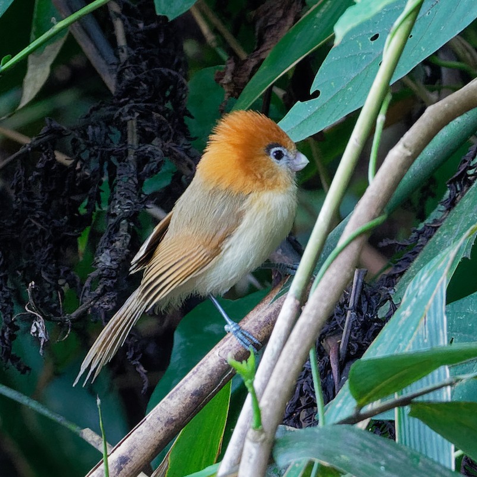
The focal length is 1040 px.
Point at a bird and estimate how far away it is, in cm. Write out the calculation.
Position in the image: (212, 226)
Opposite edges: (85, 383), (285, 132)
Apparent size = √((285 - 85)² + (383 - 132)²) = 321 px
True size ≈ 14.0 cm
Distance = focal length × true size / apparent size = 1040 × 14.0 / 321 = 45.4 cm
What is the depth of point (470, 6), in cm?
33.3
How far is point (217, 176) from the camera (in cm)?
45.7
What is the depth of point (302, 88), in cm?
46.2
